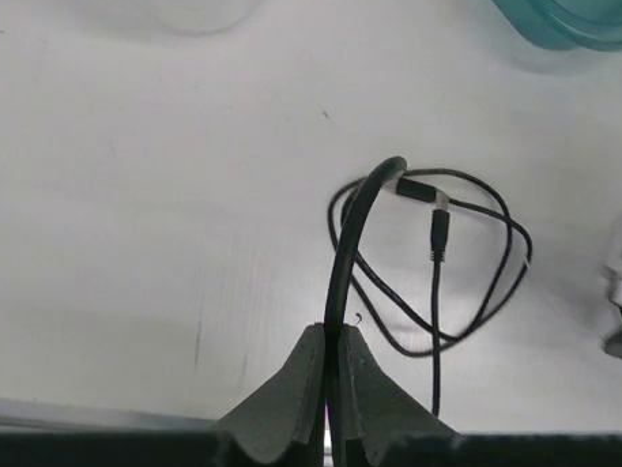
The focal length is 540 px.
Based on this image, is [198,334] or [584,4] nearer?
[198,334]

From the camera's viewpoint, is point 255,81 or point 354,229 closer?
point 354,229

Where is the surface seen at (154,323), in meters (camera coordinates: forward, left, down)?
(0.451, 0.135, 0.077)

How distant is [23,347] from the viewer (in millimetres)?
445

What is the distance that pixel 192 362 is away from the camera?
1.471 feet

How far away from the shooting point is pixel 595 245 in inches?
18.68

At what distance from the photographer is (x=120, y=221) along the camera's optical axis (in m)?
0.460

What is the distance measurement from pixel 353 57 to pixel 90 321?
32.3 centimetres

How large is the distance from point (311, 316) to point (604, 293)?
268 millimetres

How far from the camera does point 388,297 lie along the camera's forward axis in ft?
1.511

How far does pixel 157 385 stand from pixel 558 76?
1.492ft

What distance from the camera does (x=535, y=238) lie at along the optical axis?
0.473 meters

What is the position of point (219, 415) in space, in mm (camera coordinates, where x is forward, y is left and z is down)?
(445, 80, 155)

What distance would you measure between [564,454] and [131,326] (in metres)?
0.456

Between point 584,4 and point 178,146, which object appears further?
point 584,4

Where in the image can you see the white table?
[144, 241]

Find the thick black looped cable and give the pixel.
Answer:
(355, 233)

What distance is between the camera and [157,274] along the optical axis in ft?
1.495

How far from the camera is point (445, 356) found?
45.6 cm
